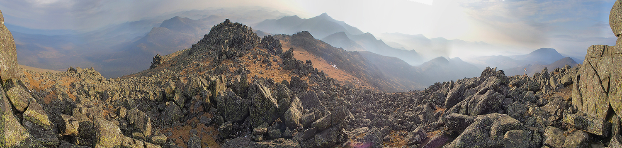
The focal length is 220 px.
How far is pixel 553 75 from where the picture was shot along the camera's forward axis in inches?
671

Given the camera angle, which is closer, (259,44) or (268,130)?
(268,130)

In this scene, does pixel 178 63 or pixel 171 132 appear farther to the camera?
pixel 178 63

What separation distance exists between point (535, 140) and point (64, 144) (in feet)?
69.5

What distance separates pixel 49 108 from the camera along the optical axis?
13.1 meters

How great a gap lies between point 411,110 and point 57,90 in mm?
28257

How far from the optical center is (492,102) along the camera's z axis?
51.3 feet

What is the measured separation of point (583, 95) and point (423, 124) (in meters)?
8.39

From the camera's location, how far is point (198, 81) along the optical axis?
19.4 meters

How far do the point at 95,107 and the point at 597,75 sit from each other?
28805 mm

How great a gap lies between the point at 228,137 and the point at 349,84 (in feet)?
137

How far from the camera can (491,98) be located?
15.7 m

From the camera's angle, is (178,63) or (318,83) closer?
(318,83)

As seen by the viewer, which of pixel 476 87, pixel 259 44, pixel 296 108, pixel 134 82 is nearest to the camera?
pixel 296 108

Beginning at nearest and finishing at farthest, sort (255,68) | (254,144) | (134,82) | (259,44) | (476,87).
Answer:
1. (254,144)
2. (476,87)
3. (134,82)
4. (255,68)
5. (259,44)

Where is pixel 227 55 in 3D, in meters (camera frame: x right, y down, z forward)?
(-12.70, -2.76, 34.31)

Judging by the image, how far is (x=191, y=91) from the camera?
18812mm

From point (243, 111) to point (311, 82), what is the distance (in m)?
14.6

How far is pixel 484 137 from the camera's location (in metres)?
11.9

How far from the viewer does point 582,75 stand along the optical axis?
12.7m

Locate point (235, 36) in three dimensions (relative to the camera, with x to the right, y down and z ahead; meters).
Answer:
(-13.65, -6.80, 40.72)

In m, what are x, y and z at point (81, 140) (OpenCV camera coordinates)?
(-10.10, 2.93, 9.88)

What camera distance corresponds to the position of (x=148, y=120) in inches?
555
